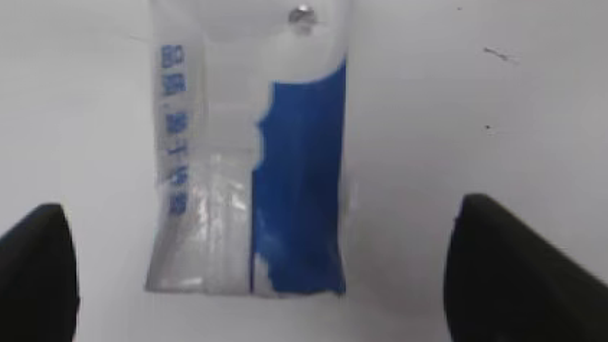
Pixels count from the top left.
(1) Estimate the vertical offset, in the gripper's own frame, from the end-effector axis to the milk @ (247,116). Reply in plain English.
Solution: The up/down move of the end effector in its own frame that lines it up with the milk @ (247,116) is 2.4 cm up.
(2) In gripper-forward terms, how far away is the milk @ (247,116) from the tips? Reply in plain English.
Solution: The forward offset of the milk @ (247,116) from the gripper's fingertips along the approach axis is 0.6 cm.
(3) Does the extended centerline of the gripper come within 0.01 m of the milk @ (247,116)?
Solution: Nope
